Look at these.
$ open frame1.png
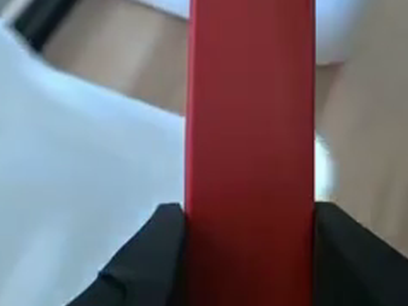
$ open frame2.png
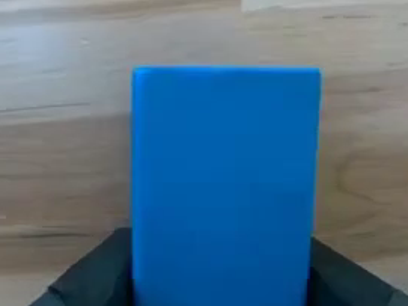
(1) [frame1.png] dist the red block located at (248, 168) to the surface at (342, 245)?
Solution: Roughly 2.3 cm
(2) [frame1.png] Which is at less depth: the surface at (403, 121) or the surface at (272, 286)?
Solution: The surface at (272, 286)
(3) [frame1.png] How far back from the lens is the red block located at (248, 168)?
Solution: Roughly 10.2 cm
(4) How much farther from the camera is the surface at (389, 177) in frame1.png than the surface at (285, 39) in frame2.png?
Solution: 20.6 cm
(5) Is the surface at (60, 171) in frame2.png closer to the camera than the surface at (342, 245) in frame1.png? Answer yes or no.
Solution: No
